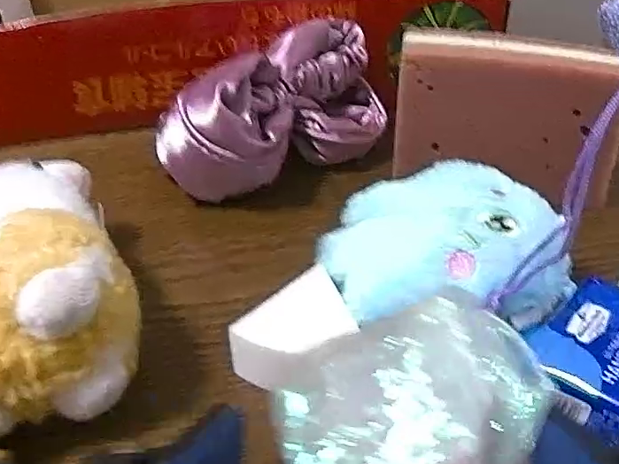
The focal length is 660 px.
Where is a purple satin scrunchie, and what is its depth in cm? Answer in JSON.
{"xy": [267, 113], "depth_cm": 27.6}
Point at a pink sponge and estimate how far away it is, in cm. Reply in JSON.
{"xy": [506, 104], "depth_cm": 27.1}
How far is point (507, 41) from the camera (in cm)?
27.2
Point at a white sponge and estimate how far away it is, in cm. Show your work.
Pixel: (285, 335)
Opposite edges: (236, 373), (341, 297)
Apparent size = sqrt((341 - 236)^2 + (373 - 297)^2) = 130 px
Real size ≈ 4.1 cm
Distance from the camera = focal length * real size / apparent size = 660 * 4.1 / 130 = 20.8 cm
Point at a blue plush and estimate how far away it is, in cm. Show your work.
Pixel: (444, 237)
Opposite edges: (322, 236), (566, 248)
Apparent size = sqrt((566 - 322)^2 + (248 - 236)^2) = 244 px
Real size ≈ 8.5 cm
Distance from the camera = focal length * real size / apparent size = 660 * 8.5 / 244 = 23.0 cm
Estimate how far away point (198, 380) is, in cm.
20.6
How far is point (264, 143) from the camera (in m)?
0.262
